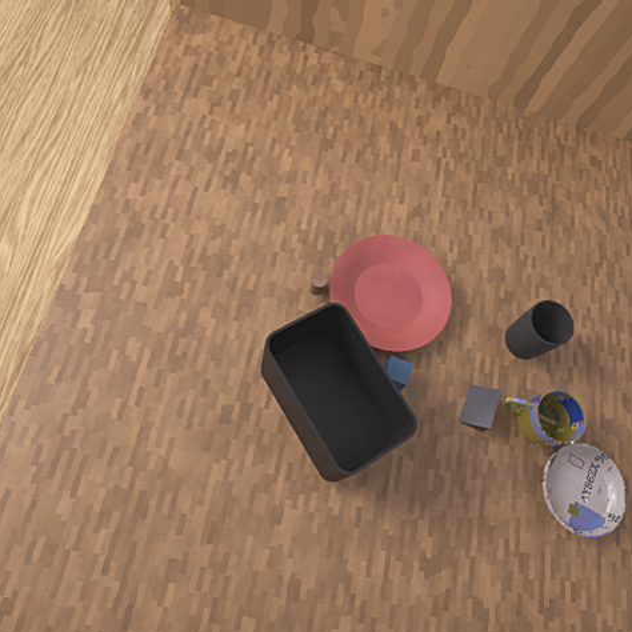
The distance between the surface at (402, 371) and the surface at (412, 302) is 13.6 centimetres.
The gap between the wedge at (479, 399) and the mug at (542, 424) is 0.8 centimetres.
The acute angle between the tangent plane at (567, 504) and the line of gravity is 90°.
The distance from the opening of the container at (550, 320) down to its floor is 8.7 centimetres.
